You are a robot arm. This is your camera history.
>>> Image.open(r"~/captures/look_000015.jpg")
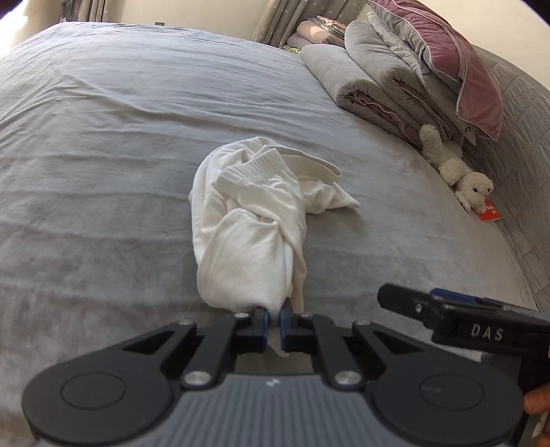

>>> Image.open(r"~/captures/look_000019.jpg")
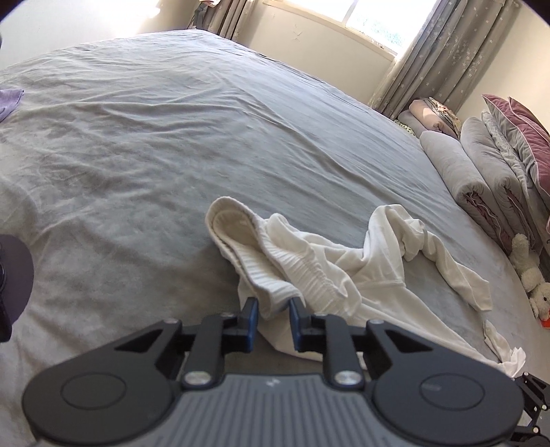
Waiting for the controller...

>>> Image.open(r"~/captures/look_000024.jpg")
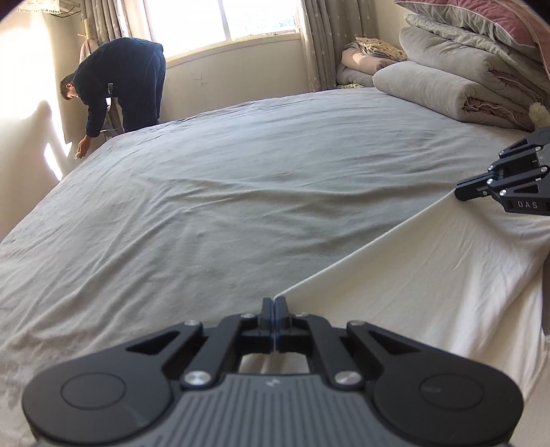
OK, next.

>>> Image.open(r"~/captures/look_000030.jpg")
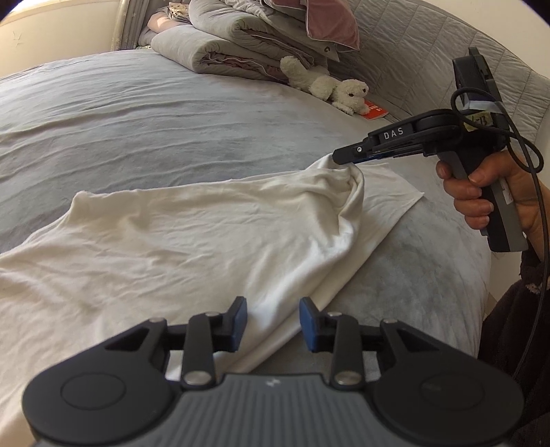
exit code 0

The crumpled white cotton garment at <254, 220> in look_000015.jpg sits nineteen centimetres from the camera.
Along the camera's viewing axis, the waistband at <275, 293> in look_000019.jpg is fifteen centimetres out.
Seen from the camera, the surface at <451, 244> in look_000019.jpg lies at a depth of forty-four centimetres.
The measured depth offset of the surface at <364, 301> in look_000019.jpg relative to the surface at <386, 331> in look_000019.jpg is twelve centimetres.
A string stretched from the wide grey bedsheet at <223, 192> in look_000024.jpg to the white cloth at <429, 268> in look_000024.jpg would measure twenty-six centimetres.
